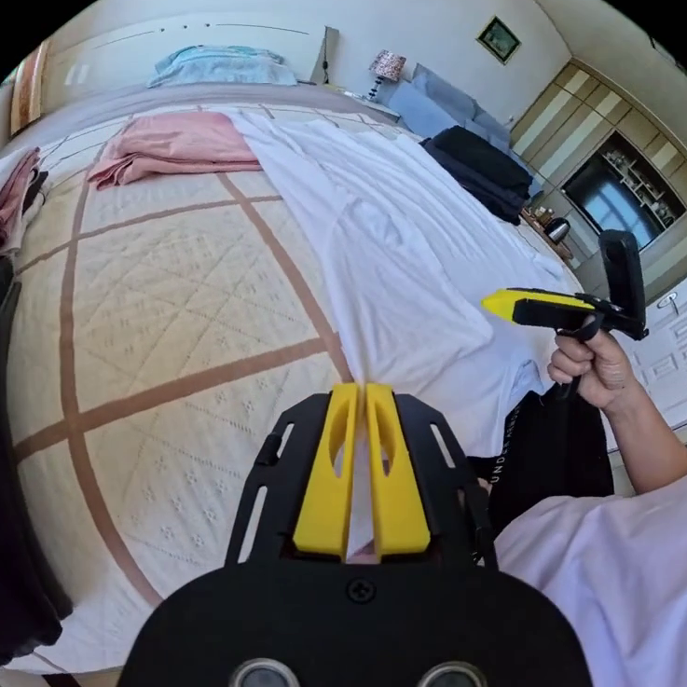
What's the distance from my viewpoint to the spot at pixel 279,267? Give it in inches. Around 8.0 inches
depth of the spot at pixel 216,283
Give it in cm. Around 17.6 centimeters
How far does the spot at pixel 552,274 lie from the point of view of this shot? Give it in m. Around 0.511 meters
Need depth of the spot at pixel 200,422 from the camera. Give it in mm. Around 126 millimeters
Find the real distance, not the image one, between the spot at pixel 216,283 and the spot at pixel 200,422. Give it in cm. Around 10.0 centimeters
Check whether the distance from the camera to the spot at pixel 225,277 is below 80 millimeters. No
